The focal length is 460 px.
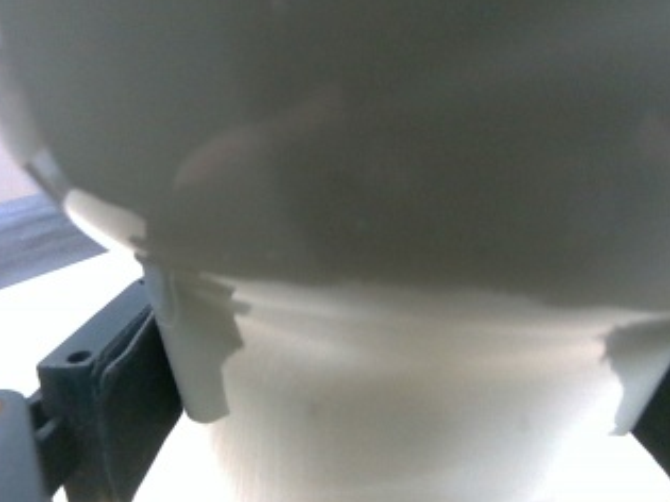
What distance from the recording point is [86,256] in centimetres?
181.0

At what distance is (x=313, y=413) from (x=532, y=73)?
0.164 feet

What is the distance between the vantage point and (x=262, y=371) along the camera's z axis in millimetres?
63

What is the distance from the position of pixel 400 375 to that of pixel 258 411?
0.023m

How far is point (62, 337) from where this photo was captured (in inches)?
13.04

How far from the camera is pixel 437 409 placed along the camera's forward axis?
6.2 centimetres

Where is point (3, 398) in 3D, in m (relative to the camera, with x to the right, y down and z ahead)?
(-0.046, 0.021, 0.065)

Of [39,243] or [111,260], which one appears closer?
[111,260]

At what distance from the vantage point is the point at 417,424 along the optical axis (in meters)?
0.063

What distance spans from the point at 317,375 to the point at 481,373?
0.84 inches

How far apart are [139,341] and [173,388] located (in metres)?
0.014

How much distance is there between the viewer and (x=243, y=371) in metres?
0.065

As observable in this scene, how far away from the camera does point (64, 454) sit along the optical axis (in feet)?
0.215

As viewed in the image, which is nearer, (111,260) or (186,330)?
(186,330)

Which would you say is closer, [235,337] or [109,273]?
[235,337]

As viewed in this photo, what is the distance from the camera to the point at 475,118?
0.043 meters

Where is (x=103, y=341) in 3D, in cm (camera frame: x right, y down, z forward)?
(-3.5, 1.4, 7.1)
